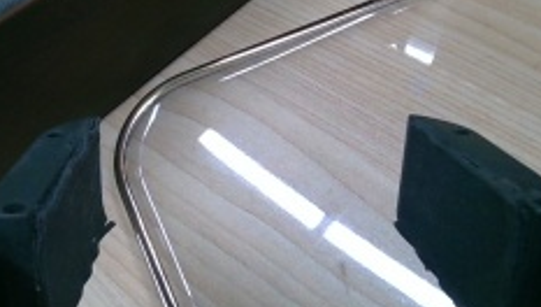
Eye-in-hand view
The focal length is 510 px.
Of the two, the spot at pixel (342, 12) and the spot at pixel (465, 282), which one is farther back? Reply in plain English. I think the spot at pixel (342, 12).
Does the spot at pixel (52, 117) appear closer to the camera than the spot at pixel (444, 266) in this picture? no
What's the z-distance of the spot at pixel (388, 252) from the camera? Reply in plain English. Maybe 16.4 centimeters.
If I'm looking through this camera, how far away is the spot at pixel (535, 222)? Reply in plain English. About 7.2 centimeters from the camera.
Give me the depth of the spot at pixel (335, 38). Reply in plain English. It's about 21.3 centimeters away.
